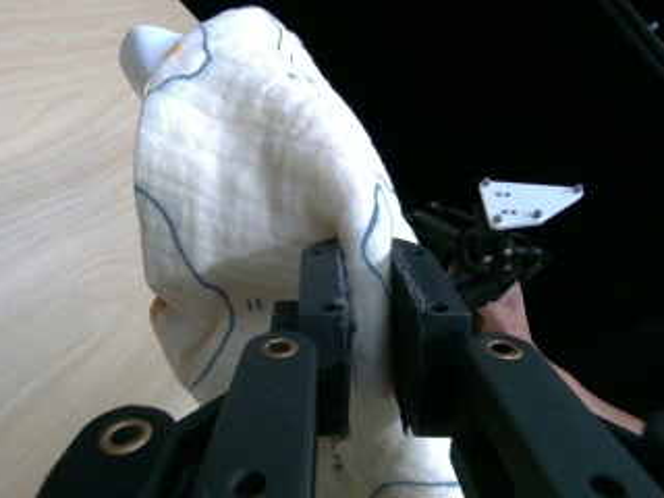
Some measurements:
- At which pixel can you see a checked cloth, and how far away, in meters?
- I don't see a checked cloth.
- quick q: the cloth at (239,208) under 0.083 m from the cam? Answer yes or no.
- no
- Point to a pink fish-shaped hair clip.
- I can't see the pink fish-shaped hair clip here.
